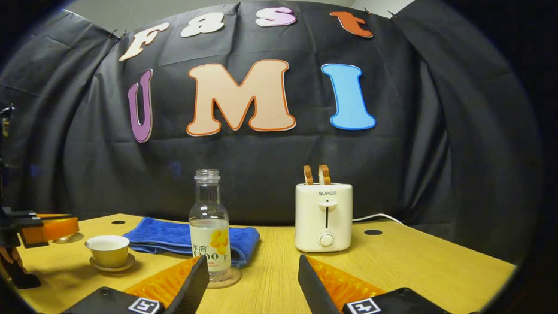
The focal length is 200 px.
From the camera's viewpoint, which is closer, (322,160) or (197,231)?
(197,231)

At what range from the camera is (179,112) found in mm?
609

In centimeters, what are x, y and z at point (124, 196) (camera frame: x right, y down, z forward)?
(-62.9, 16.8, 57.1)

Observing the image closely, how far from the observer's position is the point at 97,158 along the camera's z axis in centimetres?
53.2

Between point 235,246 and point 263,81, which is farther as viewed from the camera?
point 263,81

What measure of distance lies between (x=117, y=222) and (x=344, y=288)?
2.469ft

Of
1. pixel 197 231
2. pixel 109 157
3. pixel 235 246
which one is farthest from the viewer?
pixel 109 157

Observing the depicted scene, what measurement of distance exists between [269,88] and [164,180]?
1.738 ft

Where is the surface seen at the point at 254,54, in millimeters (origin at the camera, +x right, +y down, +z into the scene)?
(-81, -455, 636)

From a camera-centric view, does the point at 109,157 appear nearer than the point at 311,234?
No

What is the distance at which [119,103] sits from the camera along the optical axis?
2.018 feet

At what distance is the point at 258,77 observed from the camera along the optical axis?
61.1 centimetres

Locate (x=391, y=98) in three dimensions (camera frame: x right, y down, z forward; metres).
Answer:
(0.419, -0.254, 0.590)

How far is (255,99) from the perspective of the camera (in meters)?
0.602

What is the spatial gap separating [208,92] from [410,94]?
2.494 feet

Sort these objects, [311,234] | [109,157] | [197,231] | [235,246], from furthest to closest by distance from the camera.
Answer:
[109,157], [311,234], [235,246], [197,231]

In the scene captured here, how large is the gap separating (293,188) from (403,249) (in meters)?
0.386

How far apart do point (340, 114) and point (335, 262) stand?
48.9 centimetres

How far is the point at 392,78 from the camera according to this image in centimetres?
60.3

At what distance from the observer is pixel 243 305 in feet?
0.565

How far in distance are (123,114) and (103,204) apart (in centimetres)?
45.2

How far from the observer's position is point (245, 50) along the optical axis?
25.24 inches

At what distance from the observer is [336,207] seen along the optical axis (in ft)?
1.164
